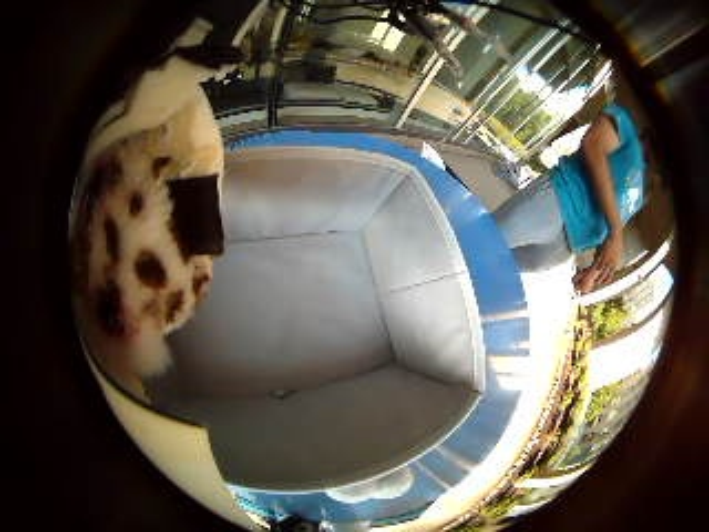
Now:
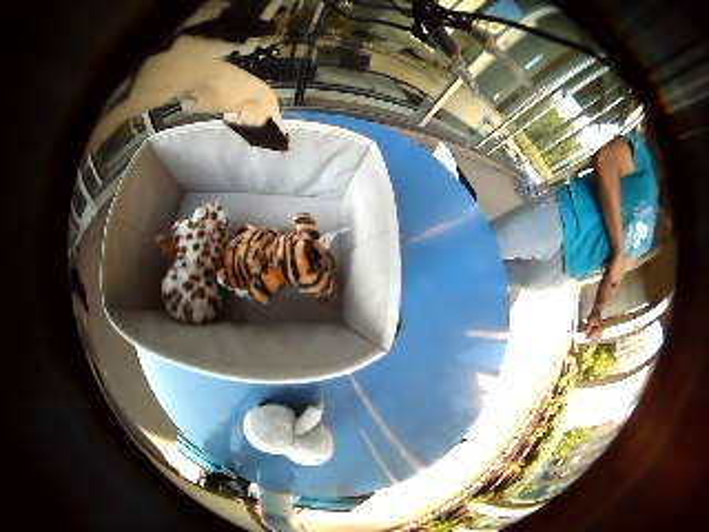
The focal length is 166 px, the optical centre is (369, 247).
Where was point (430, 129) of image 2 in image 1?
[407, 129]
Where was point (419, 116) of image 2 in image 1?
[394, 118]
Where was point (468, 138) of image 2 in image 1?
[444, 132]
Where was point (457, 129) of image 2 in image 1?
[431, 125]
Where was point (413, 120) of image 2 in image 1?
[389, 124]
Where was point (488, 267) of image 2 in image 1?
[502, 262]
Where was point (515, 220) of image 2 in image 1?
[515, 211]
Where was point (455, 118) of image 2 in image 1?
[429, 115]
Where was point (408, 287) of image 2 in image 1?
hidden
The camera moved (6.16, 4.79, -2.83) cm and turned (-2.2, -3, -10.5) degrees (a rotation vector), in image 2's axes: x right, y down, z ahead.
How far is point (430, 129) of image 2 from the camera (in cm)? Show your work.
Same point in image 1: (407, 129)
Lens distortion: too large to triangulate
Depth by eye ≈ 153.3 cm
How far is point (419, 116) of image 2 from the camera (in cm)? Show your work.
Same point in image 1: (394, 118)
Lens distortion: too large to triangulate
Depth by eye ≈ 140.5 cm
